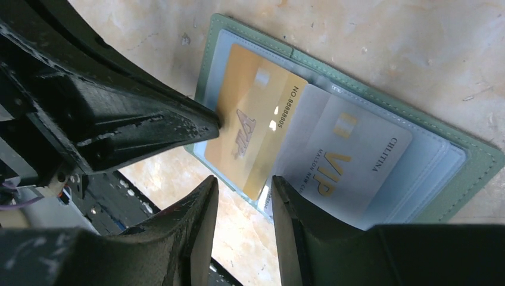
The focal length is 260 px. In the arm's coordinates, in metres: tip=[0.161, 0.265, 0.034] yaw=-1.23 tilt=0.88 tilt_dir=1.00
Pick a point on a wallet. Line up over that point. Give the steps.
Wallet: pixel (386, 167)
Spot straight below the gripper: (259, 174)
Error right in the image: about 0.070 m
Error up in the image: about 0.017 m
Image right, in the arm's axes = (cos(yaw), sin(yaw)) = (cos(-1.23), sin(-1.23)) = (0.334, -0.942)
Image up, in the arm's axes = (-sin(yaw), cos(yaw)) = (0.942, 0.334)
Move = error right * image right + error up * image up = 0.070 * (0.334, -0.942) + 0.017 * (0.942, 0.334) = (0.039, -0.060) m
New position = tip + move = (0.161, 0.265) + (0.039, -0.060) = (0.200, 0.205) m
Length of the move = sqrt(0.039^2 + (-0.060)^2) = 0.072 m
Already lined up (within 0.02 m)? 0.072 >= 0.02, so no
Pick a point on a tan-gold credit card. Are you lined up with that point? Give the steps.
Tan-gold credit card: pixel (262, 89)
Spot straight below the gripper: (259, 174)
Error right in the image: about 0.003 m
Error up in the image: about 0.051 m
Image right, in the arm's axes = (cos(yaw), sin(yaw)) = (cos(-1.23), sin(-1.23)) = (0.334, -0.942)
Image up, in the arm's axes = (-sin(yaw), cos(yaw)) = (0.942, 0.334)
Move = error right * image right + error up * image up = 0.003 * (0.334, -0.942) + 0.051 * (0.942, 0.334) = (0.049, 0.014) m
New position = tip + move = (0.161, 0.265) + (0.049, 0.014) = (0.210, 0.279) m
Length of the move = sqrt(0.049^2 + 0.014^2) = 0.051 m
Lined up (within 0.02 m)? 0.051 >= 0.02, so no
